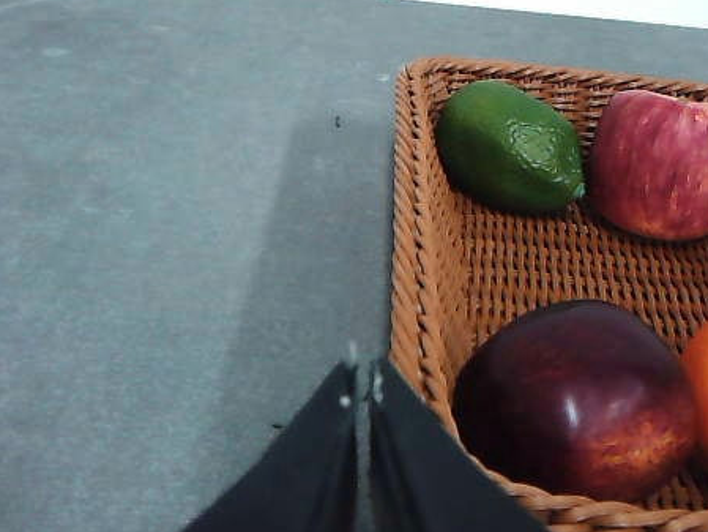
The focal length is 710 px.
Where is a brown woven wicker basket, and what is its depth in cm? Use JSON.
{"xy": [473, 266], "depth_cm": 33.1}
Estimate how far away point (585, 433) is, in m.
0.19
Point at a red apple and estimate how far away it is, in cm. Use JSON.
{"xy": [667, 158], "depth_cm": 32.4}
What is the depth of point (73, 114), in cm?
44.4
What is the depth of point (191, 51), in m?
0.55
